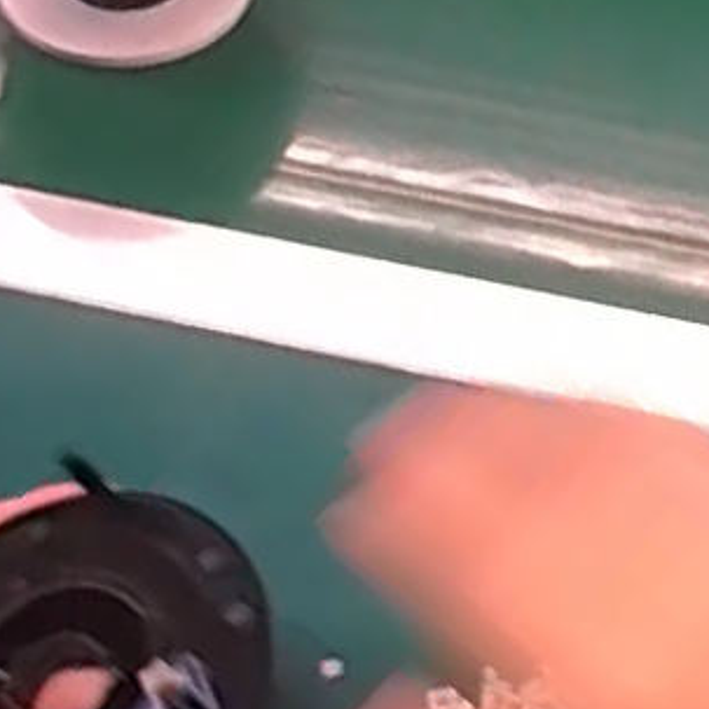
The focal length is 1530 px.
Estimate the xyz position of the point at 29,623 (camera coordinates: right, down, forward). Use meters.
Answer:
(-0.079, 0.066, 0.384)

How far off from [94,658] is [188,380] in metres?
0.106

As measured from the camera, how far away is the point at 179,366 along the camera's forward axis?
0.470 meters

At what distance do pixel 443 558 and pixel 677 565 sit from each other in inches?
1.68

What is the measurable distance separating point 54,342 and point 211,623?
0.156 metres

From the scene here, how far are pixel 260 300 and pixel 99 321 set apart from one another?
0.202 feet

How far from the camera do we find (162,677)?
13.54 inches

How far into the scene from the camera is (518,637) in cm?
26.7

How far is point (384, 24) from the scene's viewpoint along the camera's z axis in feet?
2.817

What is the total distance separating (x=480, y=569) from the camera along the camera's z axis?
10.80 inches

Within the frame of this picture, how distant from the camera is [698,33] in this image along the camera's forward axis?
2.966 feet

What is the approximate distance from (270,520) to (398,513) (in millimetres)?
168

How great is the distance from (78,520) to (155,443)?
66 millimetres

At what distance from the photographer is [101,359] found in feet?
1.568

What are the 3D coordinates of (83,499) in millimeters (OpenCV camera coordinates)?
(-69, 37, 401)

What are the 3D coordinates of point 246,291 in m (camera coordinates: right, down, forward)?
(-0.036, -0.021, 0.526)

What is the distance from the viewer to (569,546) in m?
0.271

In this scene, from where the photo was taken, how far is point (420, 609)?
0.276m
